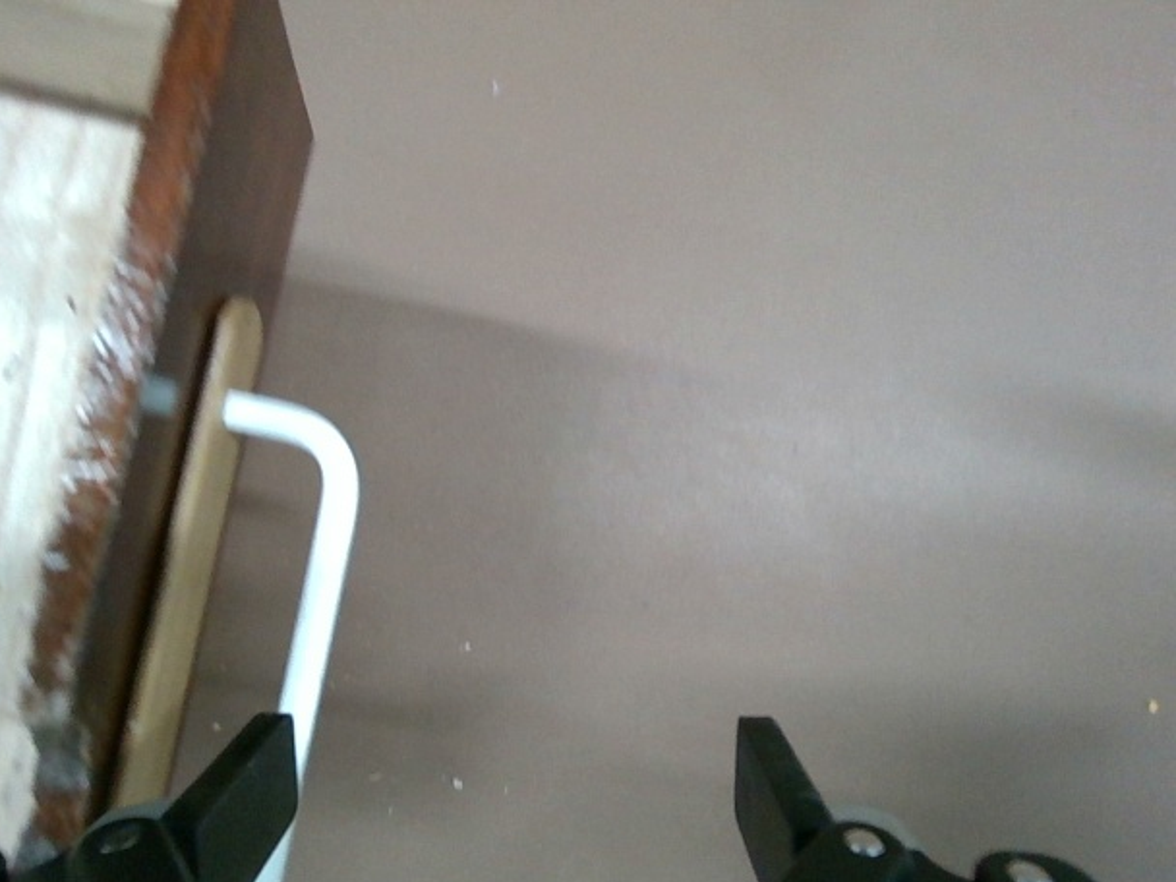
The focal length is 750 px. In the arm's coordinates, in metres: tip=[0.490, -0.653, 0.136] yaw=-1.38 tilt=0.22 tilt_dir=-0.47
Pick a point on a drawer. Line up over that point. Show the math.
Drawer: at (103, 192)
Going straight down, the gripper lands at: (492, 655)
Offset right in the picture ~ -0.098 m
Offset up in the picture ~ 0.135 m
Picture right, in the arm's axes = (cos(yaw), sin(yaw)) = (cos(-1.38), sin(-1.38)) = (0.190, -0.982)
Picture up, in the arm's axes = (-sin(yaw), cos(yaw)) = (0.982, 0.190)
Move = offset right * picture right + offset up * picture up = -0.098 * (0.190, -0.982) + 0.135 * (0.982, 0.190) = (0.114, 0.122) m
Target = tip + move = (0.490, -0.653) + (0.114, 0.122) = (0.604, -0.531) m
Length of the move = sqrt(0.114**2 + 0.122**2) = 0.167 m
Lined up to begin with (within 0.02 m)? 0.167 >= 0.02, so no
